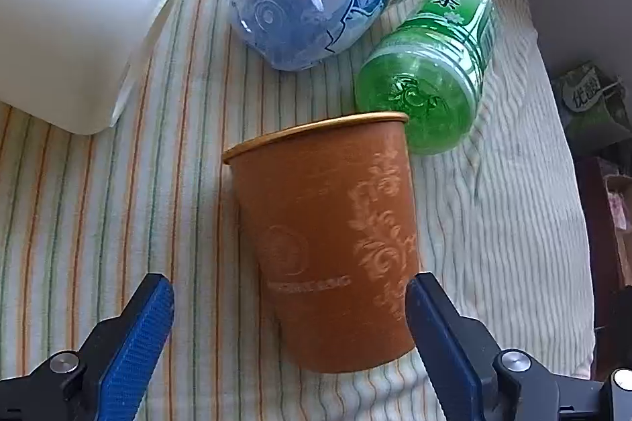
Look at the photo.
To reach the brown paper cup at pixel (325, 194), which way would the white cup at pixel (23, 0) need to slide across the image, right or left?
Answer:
right
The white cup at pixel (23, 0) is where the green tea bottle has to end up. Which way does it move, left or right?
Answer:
left
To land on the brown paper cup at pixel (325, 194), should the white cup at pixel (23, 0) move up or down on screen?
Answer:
down
